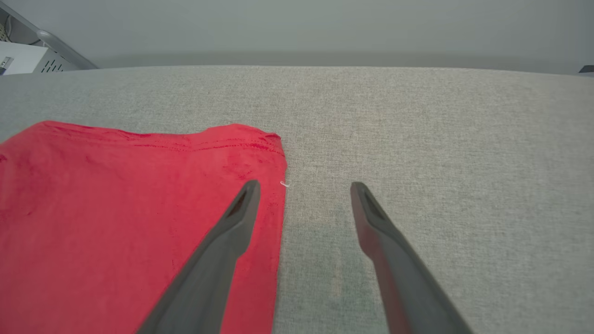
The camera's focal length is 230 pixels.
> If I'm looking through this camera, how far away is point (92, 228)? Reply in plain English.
It's 6.9 in away.
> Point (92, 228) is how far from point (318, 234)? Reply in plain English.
It's about 7.1 in.
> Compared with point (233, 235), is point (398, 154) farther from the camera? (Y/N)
Y.
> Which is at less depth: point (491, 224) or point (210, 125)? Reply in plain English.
Point (491, 224).
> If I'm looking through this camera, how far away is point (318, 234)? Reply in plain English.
Depth: 6.4 in.
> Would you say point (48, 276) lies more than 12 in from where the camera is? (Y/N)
N.
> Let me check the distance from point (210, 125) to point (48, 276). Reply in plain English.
Close to 6.8 in.
